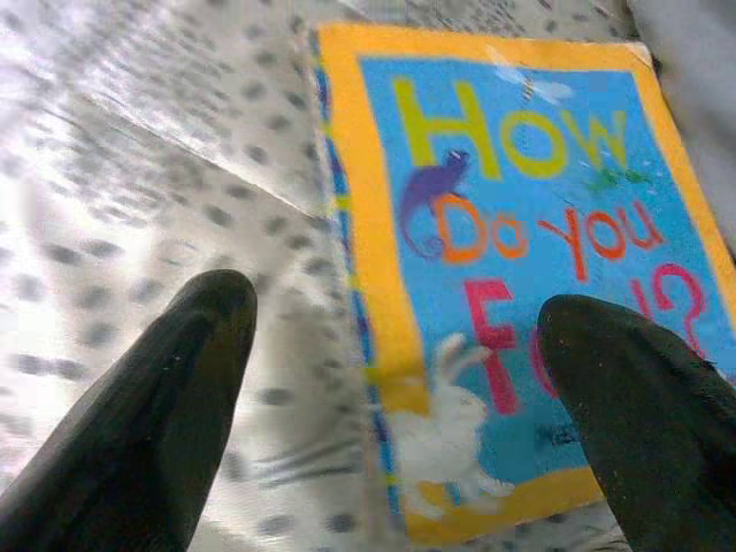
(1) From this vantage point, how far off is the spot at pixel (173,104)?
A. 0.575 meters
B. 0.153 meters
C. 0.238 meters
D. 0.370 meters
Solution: B
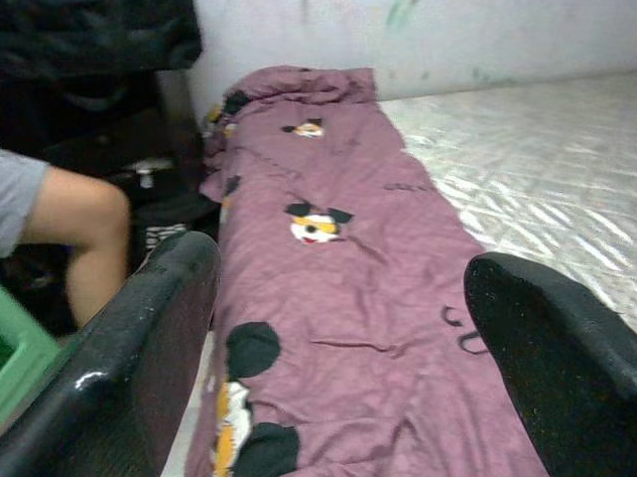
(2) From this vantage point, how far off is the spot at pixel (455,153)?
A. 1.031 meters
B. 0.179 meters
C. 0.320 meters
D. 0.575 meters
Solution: A
